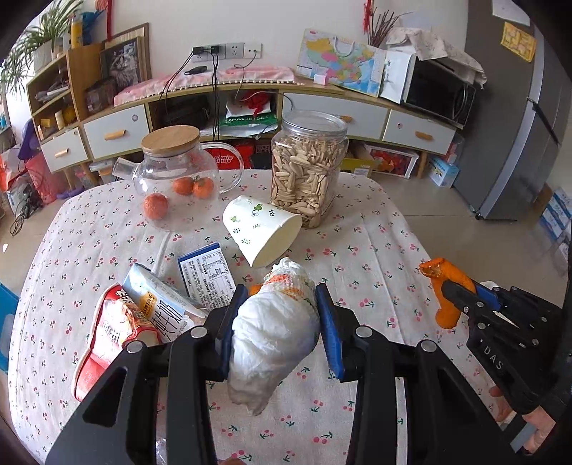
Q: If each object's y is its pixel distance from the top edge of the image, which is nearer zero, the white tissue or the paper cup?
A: the paper cup
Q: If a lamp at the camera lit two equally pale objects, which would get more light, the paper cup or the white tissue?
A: the white tissue
